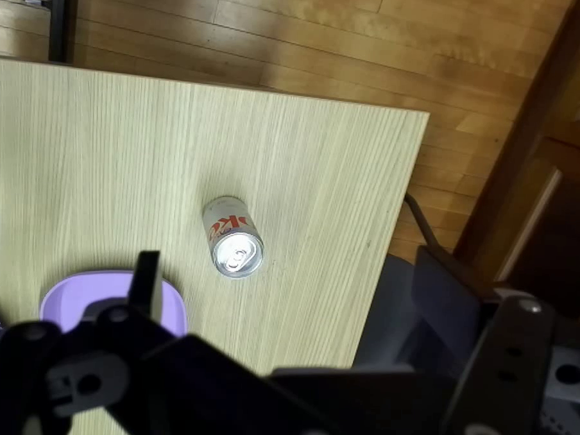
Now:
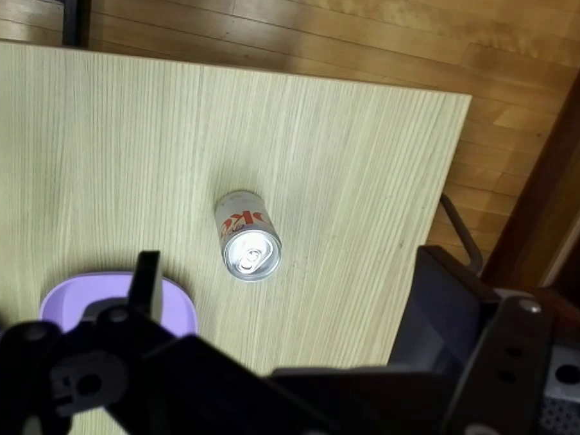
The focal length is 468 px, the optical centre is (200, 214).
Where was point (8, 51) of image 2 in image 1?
[15, 68]
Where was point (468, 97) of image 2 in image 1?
[426, 114]
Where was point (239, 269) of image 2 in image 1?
[227, 267]
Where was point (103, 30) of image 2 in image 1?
[89, 36]
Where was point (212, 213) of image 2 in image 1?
[200, 216]
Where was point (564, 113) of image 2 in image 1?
[519, 120]
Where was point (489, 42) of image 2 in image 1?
[452, 53]
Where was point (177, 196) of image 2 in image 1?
[168, 201]
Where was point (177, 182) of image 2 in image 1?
[169, 188]
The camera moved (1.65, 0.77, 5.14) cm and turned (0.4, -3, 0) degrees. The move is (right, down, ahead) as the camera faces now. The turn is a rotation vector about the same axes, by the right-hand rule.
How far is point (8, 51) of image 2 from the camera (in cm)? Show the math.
In image 1: (15, 68)
Lens distortion: small
Without the rotation = (15, 68) rotated by (-0.4, 3, 0) degrees = (43, 74)
Parallax in x = 43 - 8 = 35 px
Pixels from centre = 43 - 200 = -157 px
Depth = (focal length × move right - pixels from centre × move ahead) / parallax = (468 × 1.65 - (-157) × 5.14) / 35 = (772.2 - (-806.98)) / 35 = 1579.18 / 35 = 45.1 cm
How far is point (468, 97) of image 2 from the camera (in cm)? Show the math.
In image 1: (426, 114)
Lens distortion: small
Without the rotation = (426, 114) rotated by (-0.4, 3, 0) degrees = (457, 115)
Parallax in y = 115 - 97 = 18 px
Pixels from centre = 115 - 214 = -99 px
Depth = (focal length × move down - pixels from centre × move ahead) / parallax = (468 × 0.77 - (-99) × 5.14) / 18 = (360.36 - (-508.86)) / 18 = 869.22 / 18 = 48.3 cm
